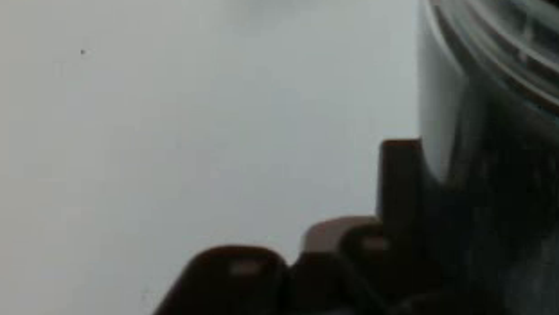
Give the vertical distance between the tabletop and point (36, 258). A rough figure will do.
0 centimetres
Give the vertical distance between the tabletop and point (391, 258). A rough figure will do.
19 centimetres
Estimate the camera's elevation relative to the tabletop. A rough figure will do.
27 centimetres
